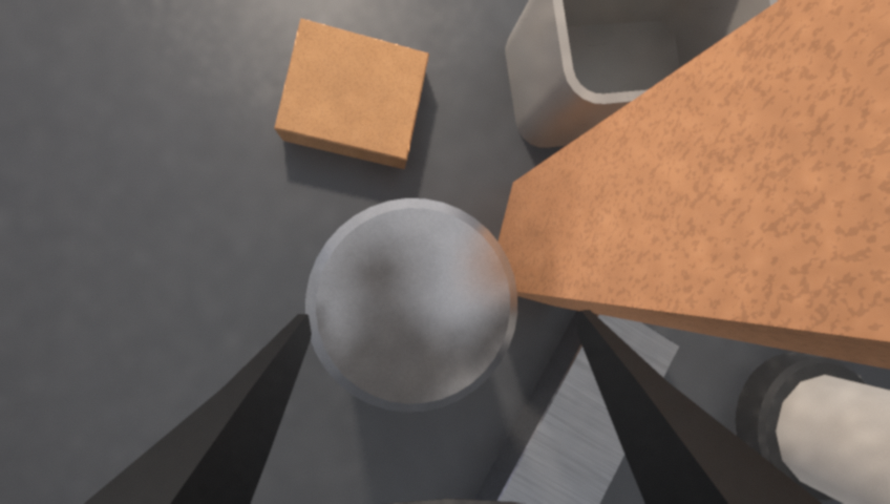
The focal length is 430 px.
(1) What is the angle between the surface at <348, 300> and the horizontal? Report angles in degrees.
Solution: approximately 0°
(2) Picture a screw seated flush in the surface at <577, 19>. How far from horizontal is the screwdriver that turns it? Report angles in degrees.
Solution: approximately 0°
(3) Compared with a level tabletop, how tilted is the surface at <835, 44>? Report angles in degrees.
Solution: approximately 90°
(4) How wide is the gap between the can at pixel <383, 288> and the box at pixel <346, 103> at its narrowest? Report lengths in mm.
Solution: approximately 36 mm
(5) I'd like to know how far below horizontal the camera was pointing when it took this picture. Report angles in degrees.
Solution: approximately 81°
